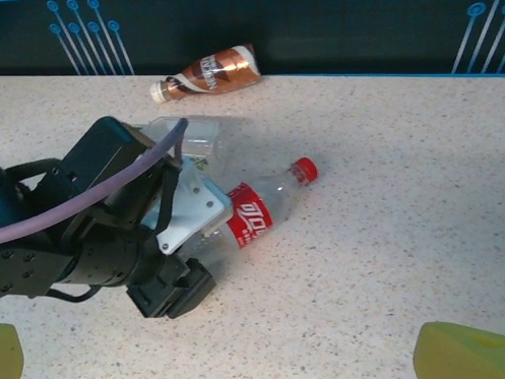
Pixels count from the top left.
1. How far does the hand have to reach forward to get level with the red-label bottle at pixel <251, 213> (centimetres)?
30.4 centimetres
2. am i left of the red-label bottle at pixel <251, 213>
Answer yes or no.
yes
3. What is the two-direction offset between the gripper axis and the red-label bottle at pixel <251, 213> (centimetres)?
4.0 centimetres to the right and 13.2 centimetres down
